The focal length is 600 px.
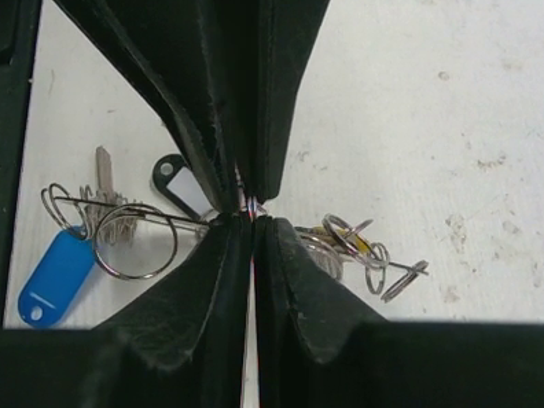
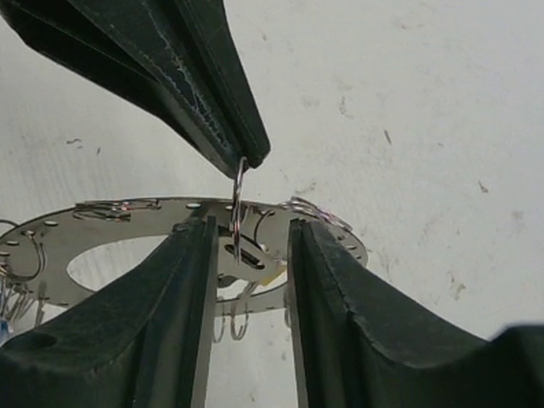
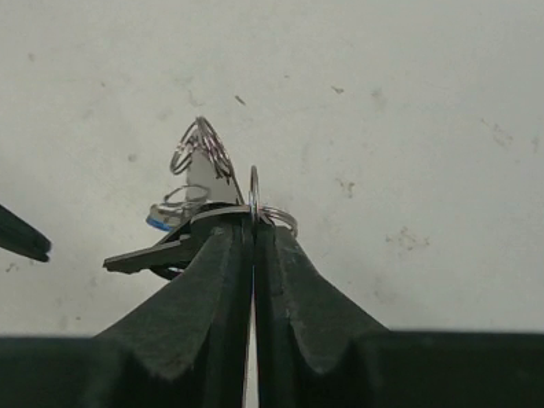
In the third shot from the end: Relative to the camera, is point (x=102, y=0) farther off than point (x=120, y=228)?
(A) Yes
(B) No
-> (B)
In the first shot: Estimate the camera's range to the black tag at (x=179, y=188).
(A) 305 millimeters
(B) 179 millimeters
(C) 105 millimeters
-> (A)
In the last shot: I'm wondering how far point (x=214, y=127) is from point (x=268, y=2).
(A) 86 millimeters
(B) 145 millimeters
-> (B)
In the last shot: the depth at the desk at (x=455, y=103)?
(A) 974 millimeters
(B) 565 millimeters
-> (B)
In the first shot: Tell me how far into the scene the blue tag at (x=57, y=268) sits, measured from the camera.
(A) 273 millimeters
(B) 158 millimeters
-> (A)
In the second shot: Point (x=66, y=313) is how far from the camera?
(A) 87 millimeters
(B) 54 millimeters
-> (A)
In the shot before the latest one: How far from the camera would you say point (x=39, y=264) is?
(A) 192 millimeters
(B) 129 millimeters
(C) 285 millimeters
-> (A)
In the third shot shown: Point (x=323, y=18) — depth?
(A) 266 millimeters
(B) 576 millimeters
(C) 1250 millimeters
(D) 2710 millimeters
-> (B)
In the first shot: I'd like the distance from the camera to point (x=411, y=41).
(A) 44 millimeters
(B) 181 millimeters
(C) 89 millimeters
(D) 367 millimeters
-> (D)
